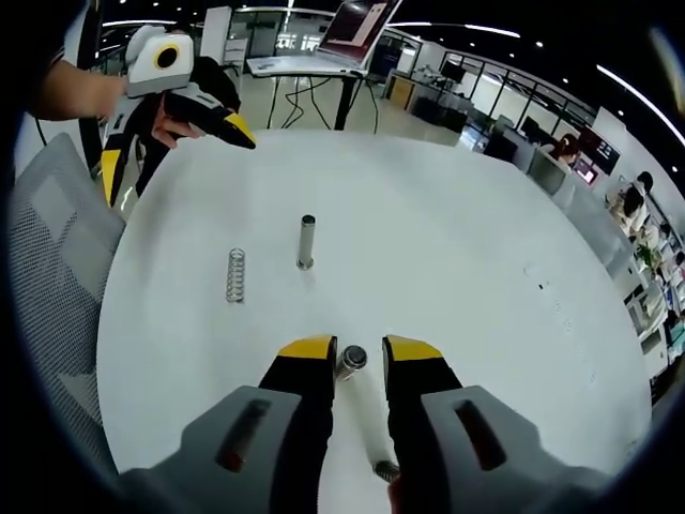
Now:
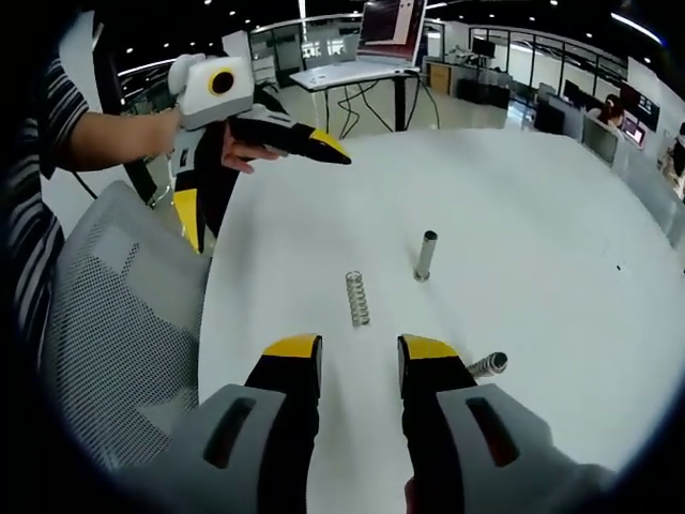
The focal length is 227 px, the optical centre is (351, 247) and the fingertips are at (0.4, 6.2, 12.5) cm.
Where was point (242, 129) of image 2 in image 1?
[172, 104]
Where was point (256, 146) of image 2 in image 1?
[181, 122]
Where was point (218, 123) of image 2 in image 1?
[155, 95]
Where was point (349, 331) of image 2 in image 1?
[224, 307]
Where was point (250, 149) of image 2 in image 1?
[177, 125]
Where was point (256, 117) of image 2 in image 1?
[187, 94]
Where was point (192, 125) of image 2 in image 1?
[133, 93]
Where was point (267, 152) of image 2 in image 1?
[190, 130]
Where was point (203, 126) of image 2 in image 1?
[142, 96]
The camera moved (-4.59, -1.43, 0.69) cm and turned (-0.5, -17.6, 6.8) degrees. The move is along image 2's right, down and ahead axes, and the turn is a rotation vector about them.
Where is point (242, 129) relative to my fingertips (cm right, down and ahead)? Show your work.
Match in image 1: (172, 104)
Lens distortion: too large to triangulate
Depth ~ 18.2 cm
Right of the camera ~ -10.7 cm
Down from the camera ~ -11.6 cm
From the fingertips = (right, down, depth) - fingertips = (-10.7, -11.6, 18.2) - (0.4, 6.2, 12.5) = (-11.1, -17.8, 5.7) cm
Between the fingers? no
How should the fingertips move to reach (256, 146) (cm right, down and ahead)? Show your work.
Match in image 1: (181, 122)
Lens distortion: too large to triangulate
Depth ~ 21.0 cm
Right of the camera ~ -10.1 cm
Down from the camera ~ -10.8 cm
From the fingertips = (right, down, depth) - fingertips = (-10.1, -10.8, 21.0) - (0.4, 6.2, 12.5) = (-10.5, -17.0, 8.5) cm
Between the fingers? no
